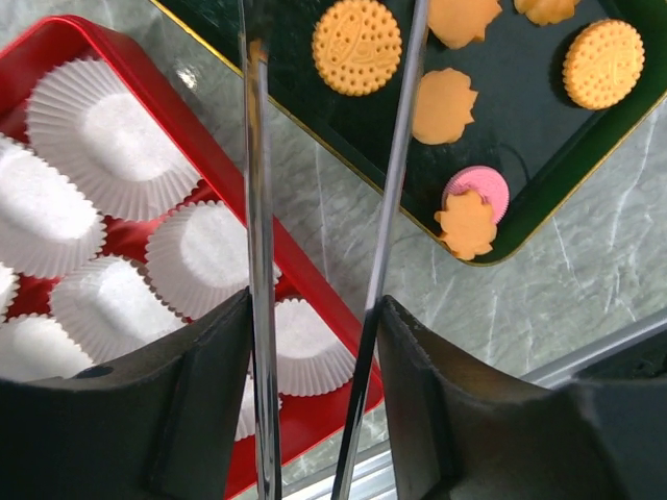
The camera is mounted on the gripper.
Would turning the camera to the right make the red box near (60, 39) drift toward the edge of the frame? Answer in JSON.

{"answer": "yes"}

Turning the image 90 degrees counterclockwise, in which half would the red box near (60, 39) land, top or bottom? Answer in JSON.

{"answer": "bottom"}

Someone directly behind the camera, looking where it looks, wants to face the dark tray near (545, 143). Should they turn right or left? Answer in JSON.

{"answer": "right"}

